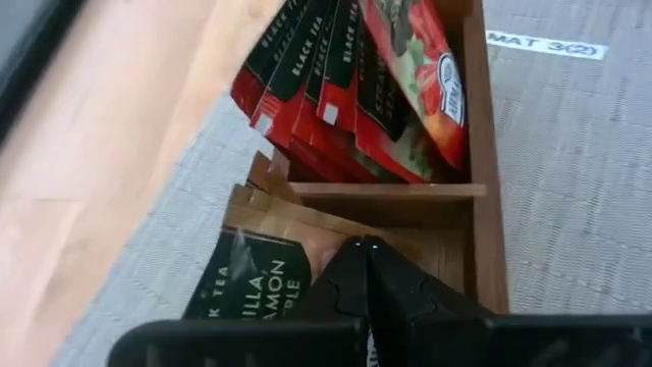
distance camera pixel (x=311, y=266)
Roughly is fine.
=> 10 cm.
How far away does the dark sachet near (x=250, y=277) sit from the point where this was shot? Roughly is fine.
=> 9 cm.
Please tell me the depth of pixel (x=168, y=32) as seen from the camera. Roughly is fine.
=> 27 cm.
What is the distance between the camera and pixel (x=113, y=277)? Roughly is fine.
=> 18 cm.
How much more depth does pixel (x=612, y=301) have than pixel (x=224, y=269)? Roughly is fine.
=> 4 cm.
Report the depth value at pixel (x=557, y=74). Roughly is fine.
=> 16 cm.
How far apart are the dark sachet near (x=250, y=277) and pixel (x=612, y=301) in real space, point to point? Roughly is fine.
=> 13 cm.
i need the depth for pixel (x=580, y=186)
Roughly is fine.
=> 14 cm.
